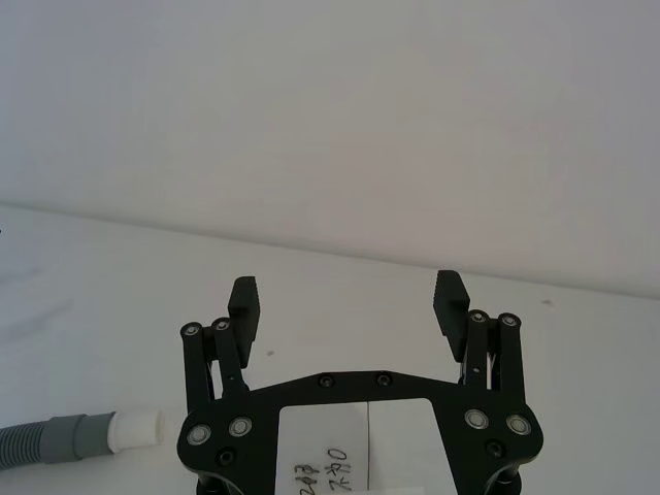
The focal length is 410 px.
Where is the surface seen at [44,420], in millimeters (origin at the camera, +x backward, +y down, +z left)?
(-255, 110, 182)

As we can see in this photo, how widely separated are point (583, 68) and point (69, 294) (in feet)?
1.56

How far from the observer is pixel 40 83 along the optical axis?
39.9 centimetres

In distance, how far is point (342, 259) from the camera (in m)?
0.43

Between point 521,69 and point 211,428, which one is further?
point 521,69

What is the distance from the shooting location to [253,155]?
41.6 cm

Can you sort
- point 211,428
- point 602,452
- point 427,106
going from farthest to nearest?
point 427,106
point 602,452
point 211,428

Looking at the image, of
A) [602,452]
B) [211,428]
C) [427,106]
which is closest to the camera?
[211,428]

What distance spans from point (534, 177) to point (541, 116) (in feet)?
0.19

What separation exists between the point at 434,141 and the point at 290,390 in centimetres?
31.4

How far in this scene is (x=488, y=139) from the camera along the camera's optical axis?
0.36 m

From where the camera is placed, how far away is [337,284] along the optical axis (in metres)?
0.39

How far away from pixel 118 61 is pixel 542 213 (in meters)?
0.44

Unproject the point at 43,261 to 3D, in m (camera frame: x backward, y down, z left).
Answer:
(-0.397, 0.014, 0.285)

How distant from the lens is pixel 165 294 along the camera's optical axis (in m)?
0.36

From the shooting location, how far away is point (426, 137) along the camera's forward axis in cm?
37.2

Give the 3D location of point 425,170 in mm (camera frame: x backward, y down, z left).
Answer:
(-390, -74, -90)

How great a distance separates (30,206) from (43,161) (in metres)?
0.07

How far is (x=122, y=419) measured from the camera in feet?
0.82

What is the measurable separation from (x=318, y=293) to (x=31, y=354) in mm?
227

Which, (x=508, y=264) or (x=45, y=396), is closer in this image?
(x=45, y=396)

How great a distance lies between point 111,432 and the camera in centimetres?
23.9

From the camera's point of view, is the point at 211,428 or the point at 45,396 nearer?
the point at 211,428
